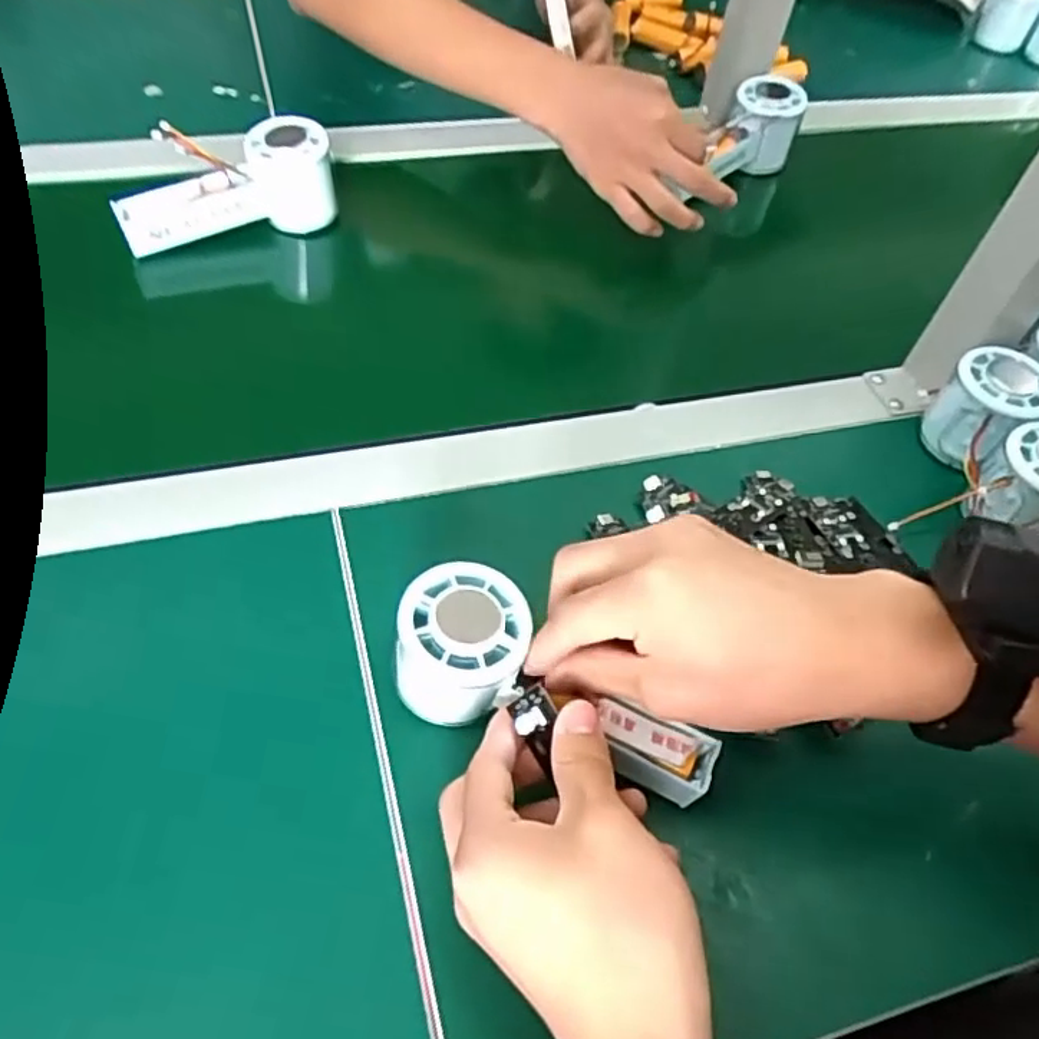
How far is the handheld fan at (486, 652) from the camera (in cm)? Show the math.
Edges: (396, 632), (721, 742)
True span ≈ 15.7 cm
Apparent span = √((721 - 396)² + (742 - 632)²) = 343 px
Focal length ≈ 820 px
Depth = focal length · true span / apparent span = 820 · 15.7 / 343 = 37.5 cm
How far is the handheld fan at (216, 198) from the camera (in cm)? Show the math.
Edges: (110, 201), (331, 169)
True span ≈ 15.5 cm
Apparent span = √((331 - 110)² + (201 - 169)²) = 223 px
Depth = focal length · true span / apparent span = 820 · 15.5 / 223 = 57.0 cm
